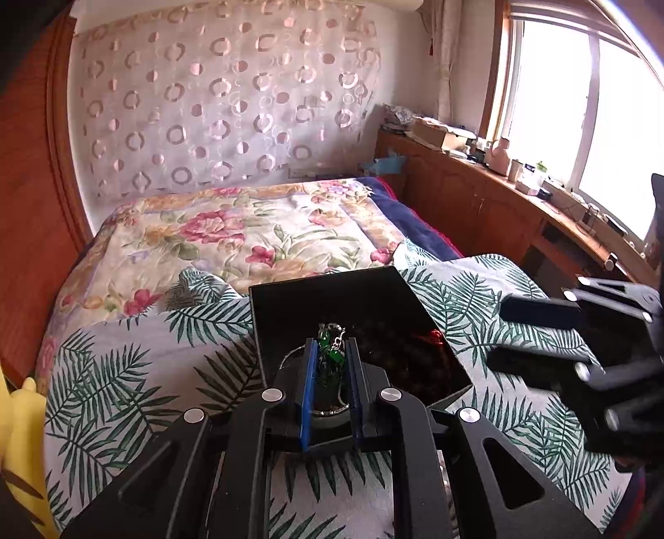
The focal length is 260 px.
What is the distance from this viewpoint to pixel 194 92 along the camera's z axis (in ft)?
3.839

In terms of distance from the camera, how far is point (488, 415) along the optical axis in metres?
0.175

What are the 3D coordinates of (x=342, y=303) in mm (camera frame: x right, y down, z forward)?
(9, 19, 223)

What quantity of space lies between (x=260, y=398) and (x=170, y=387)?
0.156m

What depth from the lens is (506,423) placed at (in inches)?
6.54

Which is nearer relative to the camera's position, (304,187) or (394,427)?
(394,427)

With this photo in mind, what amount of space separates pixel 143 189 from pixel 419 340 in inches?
81.56

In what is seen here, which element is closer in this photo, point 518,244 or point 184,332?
point 184,332

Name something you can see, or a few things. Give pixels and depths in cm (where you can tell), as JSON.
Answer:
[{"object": "silver chain", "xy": [332, 354]}, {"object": "floral quilt", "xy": [249, 232], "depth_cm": 87.8}, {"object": "black open box", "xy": [344, 299], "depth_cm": 22.2}, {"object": "leaf-print cloth", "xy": [124, 373], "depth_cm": 16.8}, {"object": "cluttered wooden sideboard", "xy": [498, 195], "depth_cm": 109.1}]

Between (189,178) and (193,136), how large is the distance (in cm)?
32.3

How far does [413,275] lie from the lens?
31.2 centimetres

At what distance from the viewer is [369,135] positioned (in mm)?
1873

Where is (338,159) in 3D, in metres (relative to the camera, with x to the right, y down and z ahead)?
(0.055, -1.000, 1.903)

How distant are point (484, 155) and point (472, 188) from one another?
393mm

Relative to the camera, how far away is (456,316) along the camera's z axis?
26.5cm

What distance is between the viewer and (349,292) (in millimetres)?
221

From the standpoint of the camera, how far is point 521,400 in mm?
183

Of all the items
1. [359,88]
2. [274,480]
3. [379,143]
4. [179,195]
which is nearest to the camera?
[274,480]
